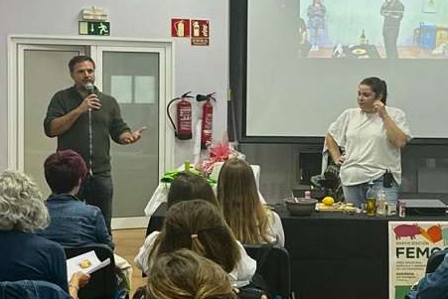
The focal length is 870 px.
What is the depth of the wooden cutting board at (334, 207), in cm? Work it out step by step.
Endpoints: (315, 206), (357, 208)
Real size ≈ 25.2 cm
Size in pixels = √((357 − 315)² + (208 − 206)²) = 42 px
Distance = focal length × real size / size in pixels = 870 × 25.2 / 42 = 522.0 cm
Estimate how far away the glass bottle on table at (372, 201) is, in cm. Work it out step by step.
Endpoints: (372, 188), (370, 215)
Real size ≈ 15.9 cm
Size in pixels = √((372 − 370)² + (215 − 188)²) = 27 px
Distance = focal length × real size / size in pixels = 870 × 15.9 / 27 = 512.3 cm
